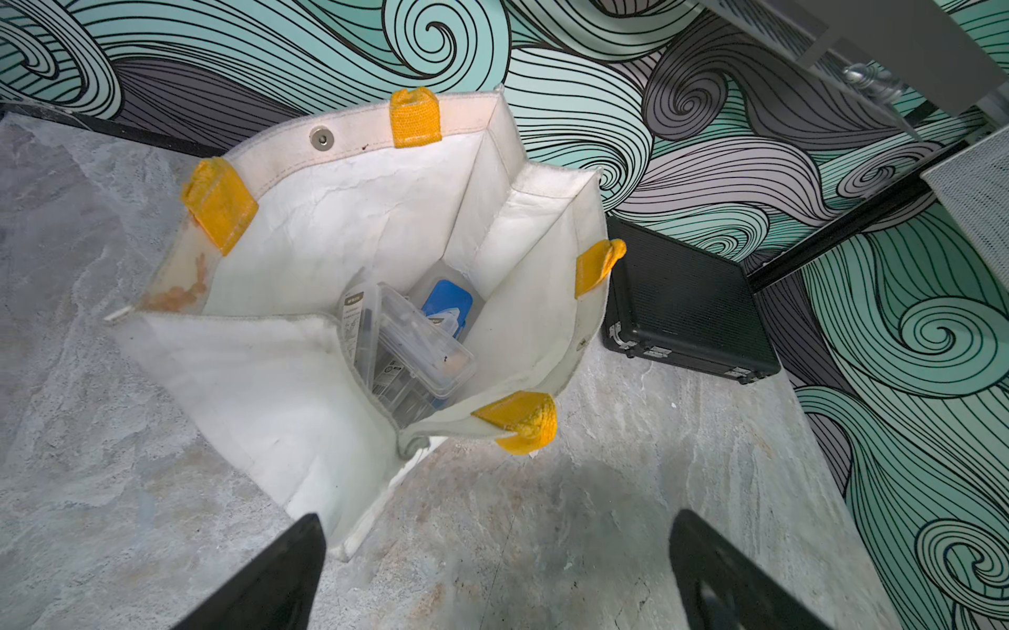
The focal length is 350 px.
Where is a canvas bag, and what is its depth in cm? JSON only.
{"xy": [394, 187], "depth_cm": 29.3}
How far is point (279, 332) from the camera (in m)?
0.15
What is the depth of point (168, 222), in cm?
36.8
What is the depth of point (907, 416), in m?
0.57
